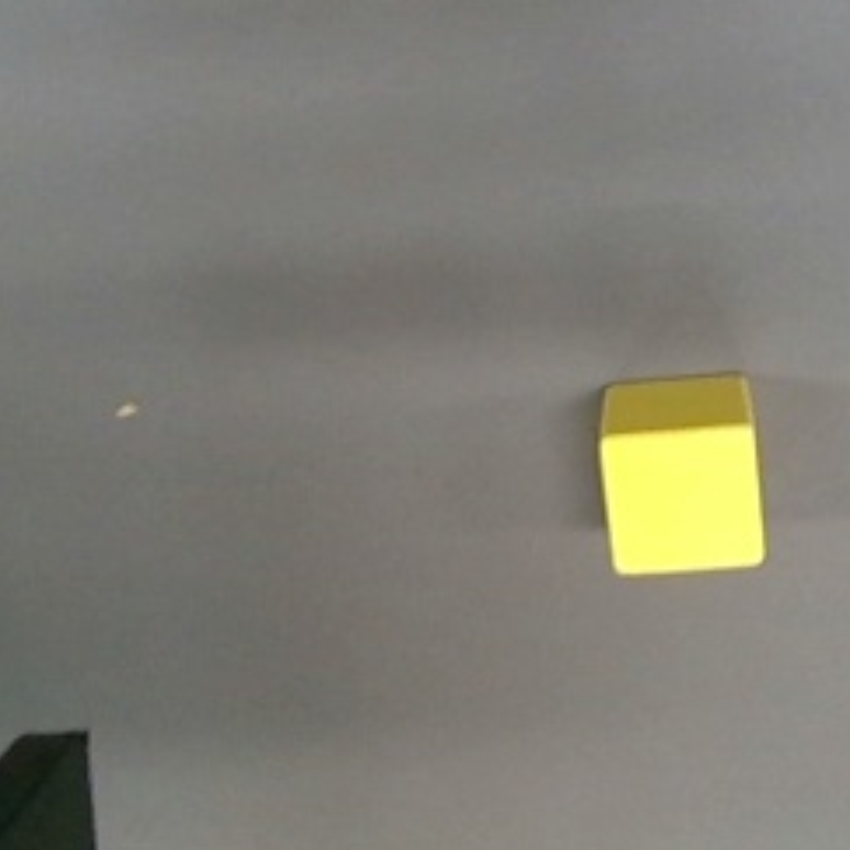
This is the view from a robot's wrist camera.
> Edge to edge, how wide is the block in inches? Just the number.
2.1
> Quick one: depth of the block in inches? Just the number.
17.3
